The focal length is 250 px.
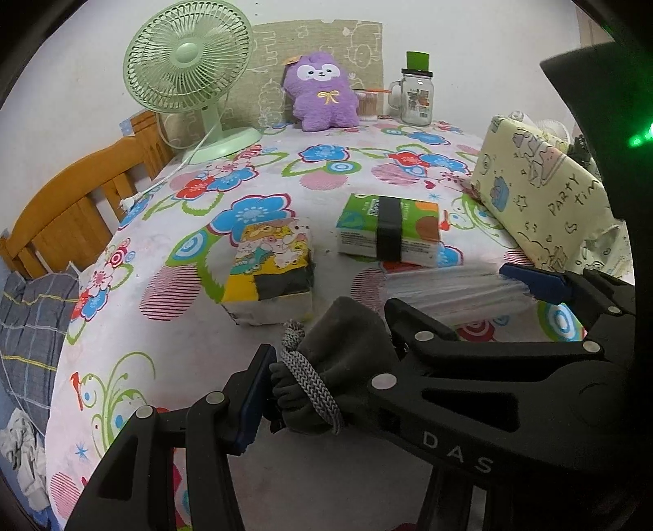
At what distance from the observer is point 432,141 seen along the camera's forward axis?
0.379 meters

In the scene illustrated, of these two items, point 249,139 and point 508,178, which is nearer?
point 508,178

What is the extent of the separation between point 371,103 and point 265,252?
1.697 feet

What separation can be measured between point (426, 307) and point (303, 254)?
0.255ft

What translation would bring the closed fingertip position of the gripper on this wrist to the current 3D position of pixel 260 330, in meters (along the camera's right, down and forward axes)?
(-0.040, -0.008, 0.013)

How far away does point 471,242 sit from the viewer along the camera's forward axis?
0.604ft

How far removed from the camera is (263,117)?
497 millimetres

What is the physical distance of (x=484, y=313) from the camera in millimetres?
119

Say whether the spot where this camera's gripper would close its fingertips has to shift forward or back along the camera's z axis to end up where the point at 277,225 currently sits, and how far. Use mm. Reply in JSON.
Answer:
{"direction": "forward", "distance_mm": 38}

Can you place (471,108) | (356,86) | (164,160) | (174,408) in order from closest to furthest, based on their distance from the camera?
(174,408)
(164,160)
(356,86)
(471,108)

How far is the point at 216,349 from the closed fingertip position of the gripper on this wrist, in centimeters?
6.7

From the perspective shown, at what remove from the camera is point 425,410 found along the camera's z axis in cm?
5.4

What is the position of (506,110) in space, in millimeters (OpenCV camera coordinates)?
(630, -621, 557)

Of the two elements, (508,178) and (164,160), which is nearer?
(508,178)

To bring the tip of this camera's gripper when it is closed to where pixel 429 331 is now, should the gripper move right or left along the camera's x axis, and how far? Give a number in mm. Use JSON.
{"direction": "right", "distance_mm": 38}

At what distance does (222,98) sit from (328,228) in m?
0.517

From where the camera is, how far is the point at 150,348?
13.5cm

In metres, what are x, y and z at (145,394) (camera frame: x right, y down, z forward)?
(-0.113, 0.067, 0.113)

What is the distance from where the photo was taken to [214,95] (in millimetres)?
290

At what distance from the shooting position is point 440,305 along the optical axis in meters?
0.120

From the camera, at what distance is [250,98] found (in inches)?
17.74

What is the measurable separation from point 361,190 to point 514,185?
153mm

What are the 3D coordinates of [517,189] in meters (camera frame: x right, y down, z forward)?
(0.160, -0.082, 0.158)

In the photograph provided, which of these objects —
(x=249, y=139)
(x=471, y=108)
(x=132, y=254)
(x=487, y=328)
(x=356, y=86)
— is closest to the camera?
(x=487, y=328)

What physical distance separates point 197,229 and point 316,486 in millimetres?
233

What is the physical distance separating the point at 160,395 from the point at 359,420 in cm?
11.7
